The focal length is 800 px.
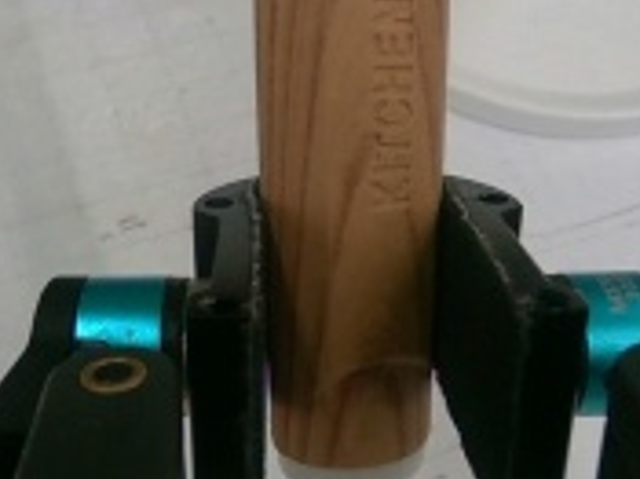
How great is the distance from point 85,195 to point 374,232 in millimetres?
194

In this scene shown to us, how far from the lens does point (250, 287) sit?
0.080 meters

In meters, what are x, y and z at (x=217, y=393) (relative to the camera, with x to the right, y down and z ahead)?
(-0.010, 0.015, 0.077)

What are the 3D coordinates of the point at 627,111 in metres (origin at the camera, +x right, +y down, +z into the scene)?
(0.111, -0.047, 0.294)

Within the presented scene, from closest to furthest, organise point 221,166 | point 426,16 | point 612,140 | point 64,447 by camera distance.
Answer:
point 64,447, point 426,16, point 221,166, point 612,140

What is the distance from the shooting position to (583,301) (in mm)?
75

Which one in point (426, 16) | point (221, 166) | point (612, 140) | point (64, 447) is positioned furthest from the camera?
point (612, 140)

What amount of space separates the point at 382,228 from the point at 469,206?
0.034 ft

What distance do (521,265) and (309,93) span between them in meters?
0.029

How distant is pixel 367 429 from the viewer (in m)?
0.097

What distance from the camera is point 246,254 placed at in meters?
0.086

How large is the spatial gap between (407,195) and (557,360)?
26 millimetres

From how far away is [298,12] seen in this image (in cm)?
8.6

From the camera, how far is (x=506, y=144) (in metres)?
0.298

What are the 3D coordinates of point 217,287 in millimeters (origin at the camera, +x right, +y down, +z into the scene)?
(-10, 5, 80)

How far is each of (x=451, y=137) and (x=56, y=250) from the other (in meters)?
0.146

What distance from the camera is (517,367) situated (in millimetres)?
76

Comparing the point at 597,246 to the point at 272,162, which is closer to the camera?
the point at 272,162

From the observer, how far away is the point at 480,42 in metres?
0.303

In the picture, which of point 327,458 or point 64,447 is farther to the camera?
point 327,458

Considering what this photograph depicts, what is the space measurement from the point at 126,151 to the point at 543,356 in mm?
224

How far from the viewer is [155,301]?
82 millimetres

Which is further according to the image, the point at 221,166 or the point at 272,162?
the point at 221,166
